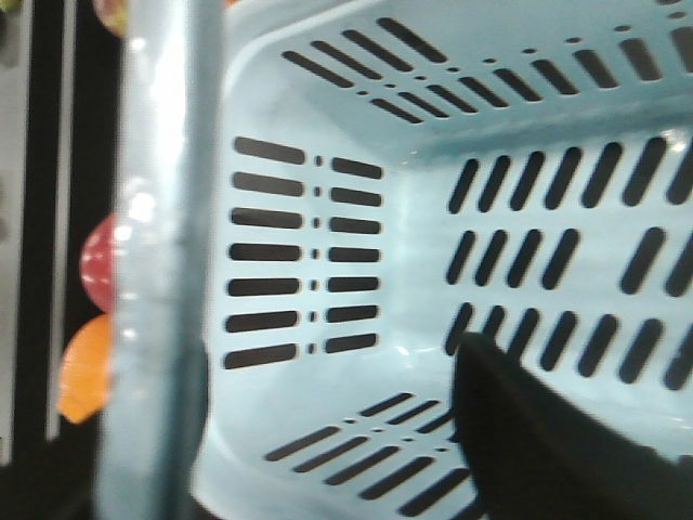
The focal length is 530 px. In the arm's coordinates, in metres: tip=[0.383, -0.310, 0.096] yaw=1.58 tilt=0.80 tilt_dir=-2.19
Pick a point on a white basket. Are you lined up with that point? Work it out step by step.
White basket: pixel (474, 165)
Going straight down, the gripper lands at: (334, 369)
Error right in the picture ≈ -0.044 m (as if seen from straight overhead; perspective puts the point's pixel right of the landing spot)
Error up in the picture ≈ 0.078 m
Picture right, in the arm's axes = (cos(yaw), sin(yaw)) = (cos(1.58), sin(1.58)) = (-0.009, 1.000)
Picture up, in the arm's axes = (-sin(yaw), cos(yaw)) = (-1.000, -0.009)
Move = error right × picture right + error up × picture up = -0.044 × (-0.009, 1.000) + 0.078 × (-1.000, -0.009) = (-0.078, -0.045) m
Target = tip + move = (0.383, -0.310) + (-0.078, -0.045) = (0.305, -0.355) m
Length of the move = √((-0.078)² + (-0.045)²) = 0.090 m
Lined up (within 0.02 m)? 0.090 ≥ 0.02, so no
